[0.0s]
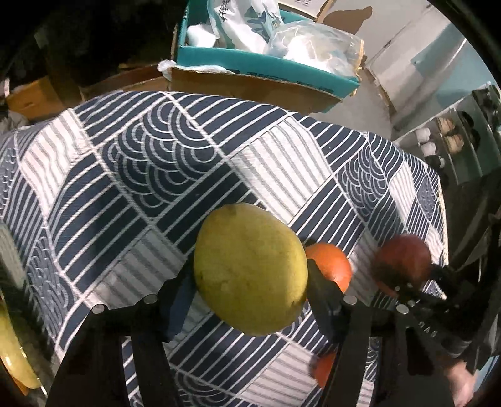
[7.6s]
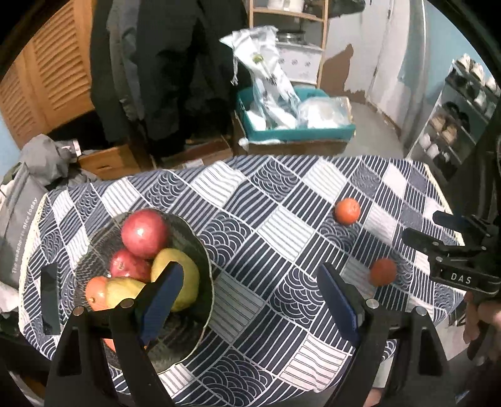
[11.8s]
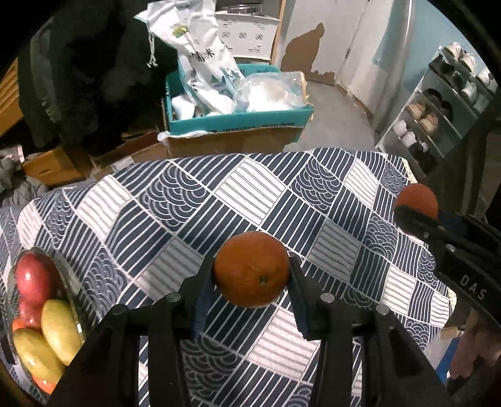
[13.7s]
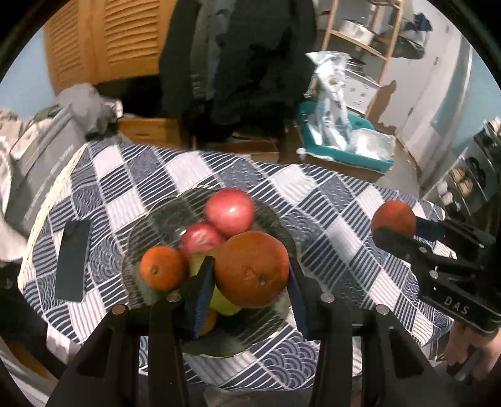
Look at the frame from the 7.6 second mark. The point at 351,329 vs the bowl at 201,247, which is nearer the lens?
The point at 351,329 sits closer.
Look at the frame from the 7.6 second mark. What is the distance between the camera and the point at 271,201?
Roughly 31.9 cm from the viewpoint.
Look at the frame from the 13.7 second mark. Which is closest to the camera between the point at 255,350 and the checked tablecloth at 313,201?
It looks like the point at 255,350 is nearer.
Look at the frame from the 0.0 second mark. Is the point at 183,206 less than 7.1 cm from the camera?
No
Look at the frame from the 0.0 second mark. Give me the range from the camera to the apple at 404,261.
13.5 cm from the camera.
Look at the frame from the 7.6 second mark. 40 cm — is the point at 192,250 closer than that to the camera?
Yes
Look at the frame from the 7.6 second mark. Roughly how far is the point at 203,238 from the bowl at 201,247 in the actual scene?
roughly 5.5 cm
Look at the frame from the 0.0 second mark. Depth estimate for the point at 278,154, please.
It's 15.1 cm away.
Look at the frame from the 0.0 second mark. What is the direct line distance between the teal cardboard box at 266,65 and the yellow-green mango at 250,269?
Close to 29.3 cm.
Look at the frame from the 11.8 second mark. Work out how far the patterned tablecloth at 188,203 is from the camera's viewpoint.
I'd estimate 23.3 cm.
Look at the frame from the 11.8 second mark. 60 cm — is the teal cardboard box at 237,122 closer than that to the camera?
Yes
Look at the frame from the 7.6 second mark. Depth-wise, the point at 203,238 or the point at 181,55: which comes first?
The point at 203,238 is in front.
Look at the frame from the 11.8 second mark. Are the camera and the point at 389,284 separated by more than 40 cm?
No
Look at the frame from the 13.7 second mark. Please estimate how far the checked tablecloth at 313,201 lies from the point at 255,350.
Estimated: 26.8 cm.
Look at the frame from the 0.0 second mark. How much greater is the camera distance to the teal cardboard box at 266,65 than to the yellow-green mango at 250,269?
by 15.2 cm
